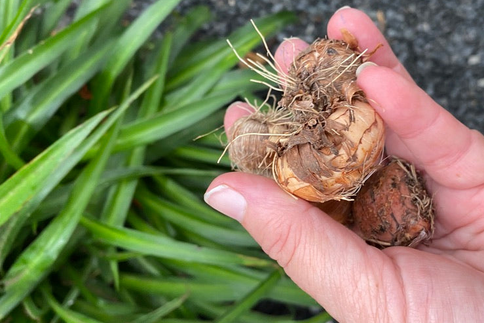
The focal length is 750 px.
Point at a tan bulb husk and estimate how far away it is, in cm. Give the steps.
Position in the image: (332, 154)
Edges: (282, 187), (382, 119)
Span in pixels = √((382 - 282)² + (187 - 119)²) = 121 px
Real span ≈ 3.3 cm
Distance from the camera = focal length · real span / span in pixels = 750 · 3.3 / 121 = 20.5 cm
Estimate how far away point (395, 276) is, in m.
0.197
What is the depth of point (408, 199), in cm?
22.6
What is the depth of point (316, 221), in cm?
20.0
